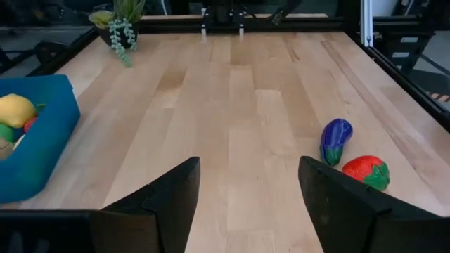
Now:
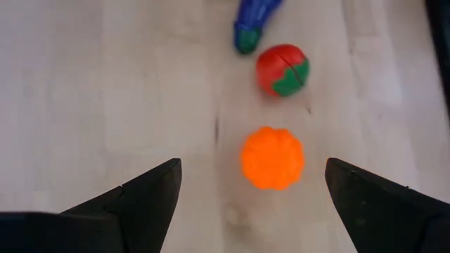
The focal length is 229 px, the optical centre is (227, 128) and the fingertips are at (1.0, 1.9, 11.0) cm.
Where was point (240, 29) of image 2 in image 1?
[326, 149]
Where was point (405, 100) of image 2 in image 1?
out of view
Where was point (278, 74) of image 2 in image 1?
[366, 171]
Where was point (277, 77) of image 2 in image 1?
[366, 174]
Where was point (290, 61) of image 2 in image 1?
[373, 162]
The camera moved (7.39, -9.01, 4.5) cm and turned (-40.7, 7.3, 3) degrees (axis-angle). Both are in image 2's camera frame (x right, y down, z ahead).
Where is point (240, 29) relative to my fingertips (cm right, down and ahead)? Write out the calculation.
Match in image 1: (326, 149)
Lens distortion: small
With the camera's turn undone = (326, 149) rotated by (40.7, -7.3, -3) degrees = (306, -38)
Disparity in y = -38 - 29 = -67 px
Pixels from centre = -38 - 128 = -166 px
Depth = (focal length · move down - pixels from centre · move ahead) / disparity = (229 · (-9.01) - (-166) · 4.5) / (-67) = (-2063.29 - (-747)) / (-67) = -1316.29 / (-67) = 19.6 cm
Right of the camera = (x - centre x) · depth / focal length = (240 - 227) · 19.6 / 229 = 1.1 cm
Down from the camera = (y - centre y) · depth / focal length = (29 - 128) · 19.6 / 229 = -8.5 cm
From the fingertips = (right, down, depth) - fingertips = (1.1, -8.5, 19.6) - (1.0, 1.9, 11.0) = (0.1, -10.4, 8.6) cm
Is that point where the fingertips would close? no
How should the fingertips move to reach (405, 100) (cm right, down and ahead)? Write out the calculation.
Match in image 1: out of view, so can't triangulate
Depth by eye ≈ 22.3 cm
Right of the camera ≈ 17.7 cm
Down from the camera ≈ -2.8 cm
From the fingertips = (right, down, depth) - fingertips = (17.7, -2.8, 22.3) - (1.0, 1.9, 11.0) = (16.7, -4.7, 11.3) cm
Is that point where the fingertips would close? no
